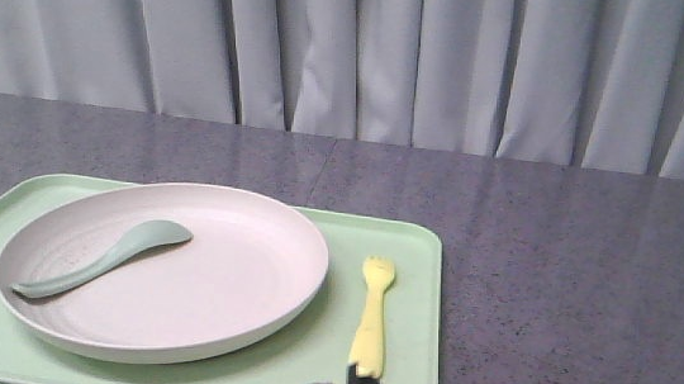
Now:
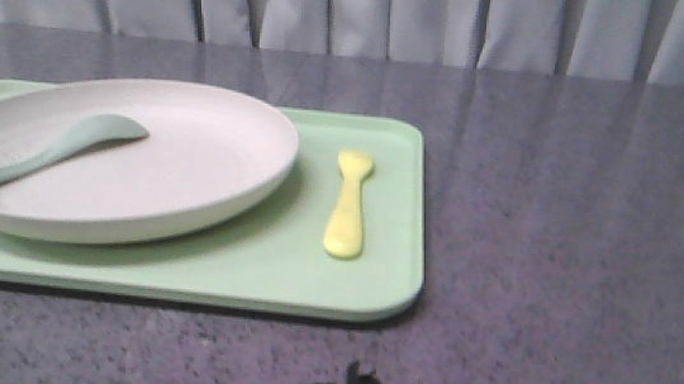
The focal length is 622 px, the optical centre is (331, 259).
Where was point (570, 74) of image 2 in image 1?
[585, 166]
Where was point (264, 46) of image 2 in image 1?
[296, 130]
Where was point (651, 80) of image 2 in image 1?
[663, 175]
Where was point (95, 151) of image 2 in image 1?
[145, 256]
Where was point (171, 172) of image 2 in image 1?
[212, 281]
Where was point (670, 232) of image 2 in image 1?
[669, 358]
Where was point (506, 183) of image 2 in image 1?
[518, 296]
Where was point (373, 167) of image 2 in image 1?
[394, 277]
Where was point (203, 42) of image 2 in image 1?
[240, 125]
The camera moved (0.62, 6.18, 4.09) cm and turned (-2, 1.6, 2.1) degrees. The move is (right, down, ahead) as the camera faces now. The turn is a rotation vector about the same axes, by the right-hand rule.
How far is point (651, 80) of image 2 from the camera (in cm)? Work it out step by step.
Match in image 1: (663, 175)
Lens distortion: small
Without the rotation = (663, 175) rotated by (2, -1.6, -2.1) degrees = (639, 142)
Parallax in y = 142 - 80 = 62 px
Pixels from centre = 142 - 259 = -117 px
Depth = (focal length × move down - pixels from centre × move ahead) / parallax = (622 × 6.18 - (-117) × 4.09) / 62 = (3843.96 - (-478.53)) / 62 = 4322.49 / 62 = 69.7 cm
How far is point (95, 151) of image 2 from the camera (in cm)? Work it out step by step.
Match in image 1: (145, 256)
Lens distortion: small
Without the rotation = (145, 256) rotated by (2, -1.6, -2.1) degrees = (125, 241)
Parallax in y = 241 - 151 = 90 px
Pixels from centre = 241 - 259 = -18 px
Depth = (focal length × move down - pixels from centre × move ahead) / parallax = (622 × 6.18 - (-18) × 4.09) / 90 = (3843.96 - (-73.62)) / 90 = 3917.58 / 90 = 43.5 cm
